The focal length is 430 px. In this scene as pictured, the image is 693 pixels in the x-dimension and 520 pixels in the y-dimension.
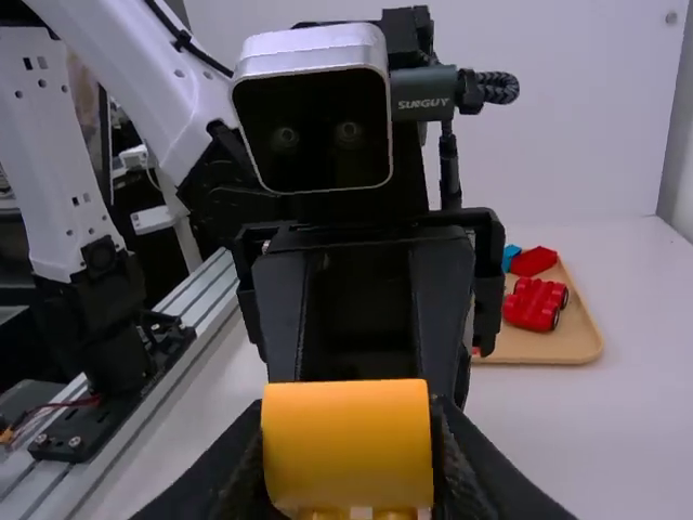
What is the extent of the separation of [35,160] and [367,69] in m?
0.33

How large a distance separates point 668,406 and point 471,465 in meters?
0.43

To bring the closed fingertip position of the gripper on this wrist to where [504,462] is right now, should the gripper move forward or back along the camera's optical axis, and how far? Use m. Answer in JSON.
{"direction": "back", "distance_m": 0.031}

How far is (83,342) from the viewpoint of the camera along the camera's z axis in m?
0.40

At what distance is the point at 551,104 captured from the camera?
2.263 ft

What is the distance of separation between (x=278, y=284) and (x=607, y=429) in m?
0.37

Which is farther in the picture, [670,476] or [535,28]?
[535,28]

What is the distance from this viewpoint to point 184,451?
1.398 ft

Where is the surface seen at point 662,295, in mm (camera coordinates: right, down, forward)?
(397, 38, 531)

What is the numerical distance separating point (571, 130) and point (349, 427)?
0.77 m

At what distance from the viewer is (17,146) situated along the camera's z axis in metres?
0.32

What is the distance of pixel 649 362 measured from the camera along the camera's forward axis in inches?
17.08

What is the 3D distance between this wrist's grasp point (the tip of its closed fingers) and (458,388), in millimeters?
60

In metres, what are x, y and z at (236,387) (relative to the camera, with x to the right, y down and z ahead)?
(-0.132, 0.145, 0.503)

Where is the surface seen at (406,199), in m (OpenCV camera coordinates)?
(0.021, -0.024, 0.154)

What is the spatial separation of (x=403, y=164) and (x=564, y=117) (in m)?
0.68

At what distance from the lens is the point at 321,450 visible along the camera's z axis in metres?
0.08

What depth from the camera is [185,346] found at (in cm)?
52.3

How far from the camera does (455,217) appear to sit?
6.18 inches

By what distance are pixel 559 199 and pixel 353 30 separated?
74.9cm

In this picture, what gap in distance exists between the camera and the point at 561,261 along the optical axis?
619 mm

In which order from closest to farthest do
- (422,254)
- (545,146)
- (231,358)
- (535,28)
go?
1. (422,254)
2. (231,358)
3. (535,28)
4. (545,146)

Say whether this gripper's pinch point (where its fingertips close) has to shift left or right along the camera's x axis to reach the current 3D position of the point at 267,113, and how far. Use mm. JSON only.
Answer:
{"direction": "left", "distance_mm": 22}

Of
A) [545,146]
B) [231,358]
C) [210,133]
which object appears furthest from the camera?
[545,146]

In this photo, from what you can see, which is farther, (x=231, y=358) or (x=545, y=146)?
(x=545, y=146)

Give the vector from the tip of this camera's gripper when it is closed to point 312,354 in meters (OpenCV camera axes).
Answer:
(-0.011, -0.008, 0.034)

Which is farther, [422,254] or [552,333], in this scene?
[552,333]
